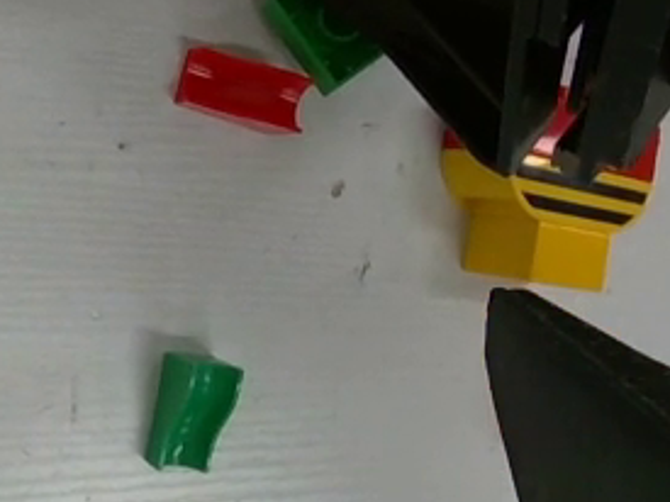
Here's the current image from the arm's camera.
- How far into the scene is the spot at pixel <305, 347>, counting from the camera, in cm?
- The spot at pixel <305, 347> has a depth from the camera of 29.3 cm.
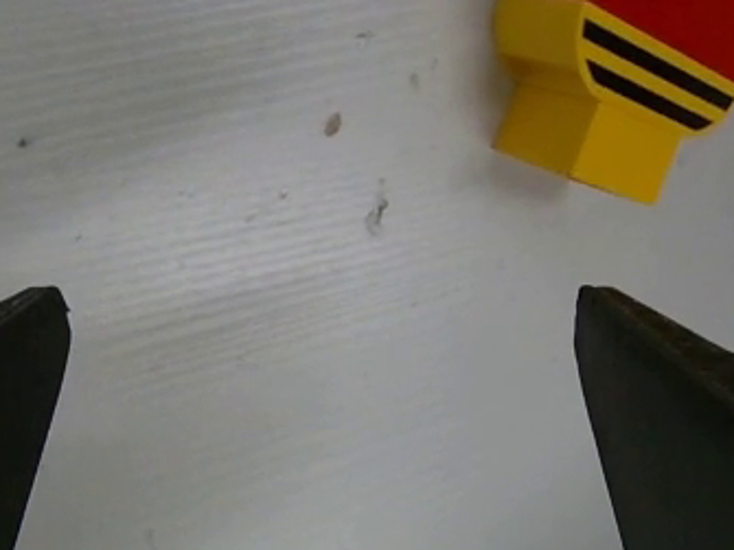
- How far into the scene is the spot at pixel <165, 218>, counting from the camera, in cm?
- The spot at pixel <165, 218> has a depth from the camera of 19.2 cm.
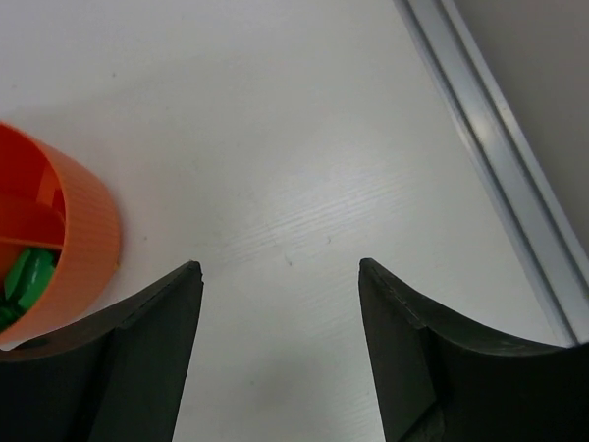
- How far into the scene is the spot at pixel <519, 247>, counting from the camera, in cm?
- The spot at pixel <519, 247> has a depth from the camera of 32.9 cm.
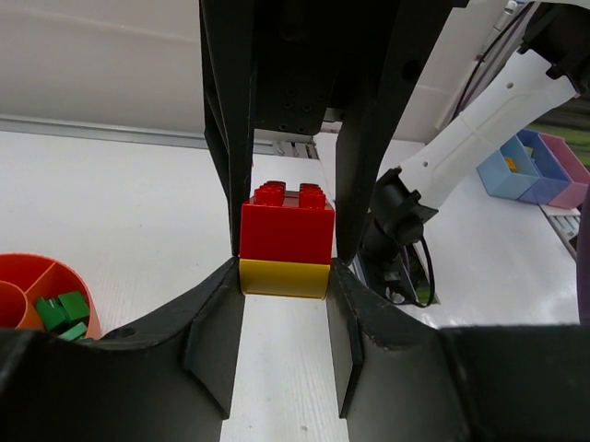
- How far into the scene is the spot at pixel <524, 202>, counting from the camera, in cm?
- The spot at pixel <524, 202> has a depth from the camera of 79.3 cm.
